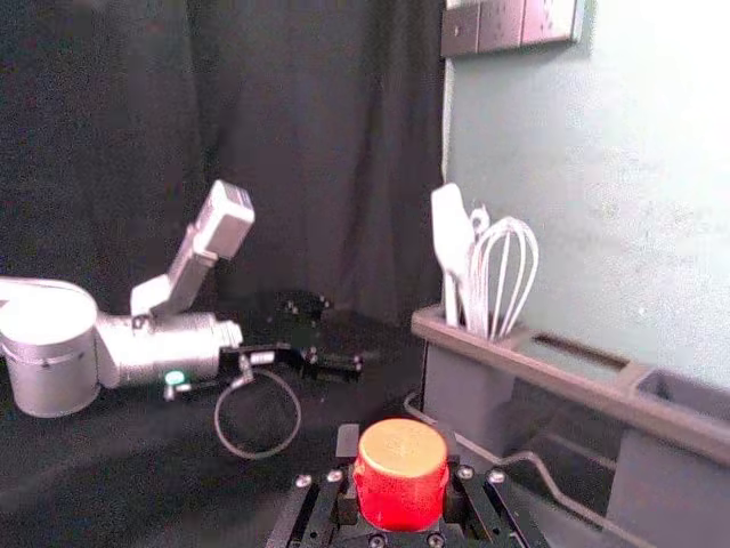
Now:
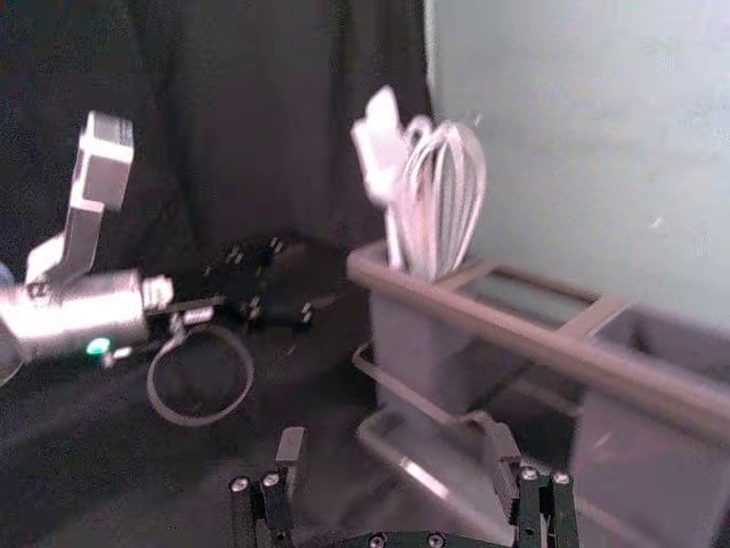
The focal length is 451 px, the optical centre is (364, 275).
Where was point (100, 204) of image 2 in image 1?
[213, 254]
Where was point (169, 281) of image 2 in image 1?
[238, 325]
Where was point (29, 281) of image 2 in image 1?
[134, 314]
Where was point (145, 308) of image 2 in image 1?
[221, 347]
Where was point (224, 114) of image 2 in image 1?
[260, 181]
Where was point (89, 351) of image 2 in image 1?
[168, 381]
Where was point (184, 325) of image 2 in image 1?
[251, 366]
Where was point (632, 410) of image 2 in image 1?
[667, 448]
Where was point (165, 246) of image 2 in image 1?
hidden
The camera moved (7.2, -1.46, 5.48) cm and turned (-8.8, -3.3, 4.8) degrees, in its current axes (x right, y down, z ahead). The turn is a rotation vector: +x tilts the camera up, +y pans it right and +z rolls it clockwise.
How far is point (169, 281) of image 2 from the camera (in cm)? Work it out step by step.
Match in image 1: (238, 325)
Lens distortion: small
Without the rotation = (238, 325) rotated by (8.8, 3.3, -4.8) degrees = (268, 264)
Parallax in x = 268 - 169 = 99 px
Pixels from centre = 268 - 364 = -96 px
Depth = (focal length × move right - pixels from centre × move ahead) / parallax = (451 × 7.2 - (-96) × 5.48) / 99 = (3247.2 - (-526.08)) / 99 = 3773.28 / 99 = 38.1 cm
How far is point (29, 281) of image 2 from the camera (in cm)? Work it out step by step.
Match in image 1: (134, 314)
Lens distortion: small
Without the rotation = (134, 314) rotated by (8.8, 3.3, -4.8) degrees = (168, 262)
Parallax in x = 168 - 29 = 139 px
Pixels from centre = 168 - 364 = -196 px
Depth = (focal length × move right - pixels from centre × move ahead) / parallax = (451 × 7.2 - (-196) × 5.48) / 139 = (3247.2 - (-1074.08)) / 139 = 4321.28 / 139 = 31.1 cm
